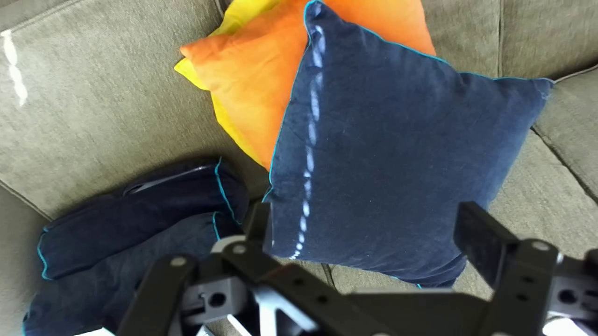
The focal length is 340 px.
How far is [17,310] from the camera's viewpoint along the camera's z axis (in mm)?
672

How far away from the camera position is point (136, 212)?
0.706 metres

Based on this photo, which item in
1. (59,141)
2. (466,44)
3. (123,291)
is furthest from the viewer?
(466,44)

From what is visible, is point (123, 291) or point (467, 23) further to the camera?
point (467, 23)

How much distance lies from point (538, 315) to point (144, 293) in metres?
0.097

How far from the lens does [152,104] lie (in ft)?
2.259

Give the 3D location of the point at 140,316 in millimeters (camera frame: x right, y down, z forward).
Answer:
(-40, 36, 85)

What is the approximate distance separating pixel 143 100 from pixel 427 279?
0.631m

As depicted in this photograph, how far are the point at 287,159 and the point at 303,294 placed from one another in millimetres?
417

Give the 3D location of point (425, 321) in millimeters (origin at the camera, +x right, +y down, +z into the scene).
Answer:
(31, 38, 85)

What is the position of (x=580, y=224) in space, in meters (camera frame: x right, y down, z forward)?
(0.525, 0.102, 0.643)

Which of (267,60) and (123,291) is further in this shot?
(123,291)

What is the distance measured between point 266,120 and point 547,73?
0.741m

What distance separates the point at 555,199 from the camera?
68.5 centimetres

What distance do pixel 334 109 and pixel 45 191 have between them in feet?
2.182

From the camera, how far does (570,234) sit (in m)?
0.638

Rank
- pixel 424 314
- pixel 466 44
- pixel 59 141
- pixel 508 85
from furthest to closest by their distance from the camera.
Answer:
pixel 466 44, pixel 59 141, pixel 508 85, pixel 424 314

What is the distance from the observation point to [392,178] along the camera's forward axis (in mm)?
493

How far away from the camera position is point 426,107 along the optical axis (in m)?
0.464

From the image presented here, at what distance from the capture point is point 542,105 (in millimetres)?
528

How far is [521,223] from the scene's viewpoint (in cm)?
67.7

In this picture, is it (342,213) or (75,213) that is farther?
(75,213)

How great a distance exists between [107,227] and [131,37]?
376mm
